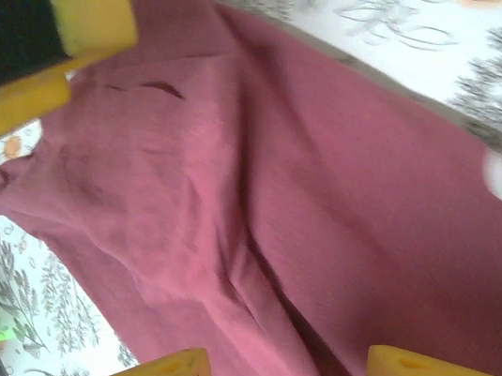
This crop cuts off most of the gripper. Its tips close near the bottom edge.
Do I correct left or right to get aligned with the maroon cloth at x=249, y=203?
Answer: left
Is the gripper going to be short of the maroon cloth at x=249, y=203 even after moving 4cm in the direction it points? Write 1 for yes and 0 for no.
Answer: 1
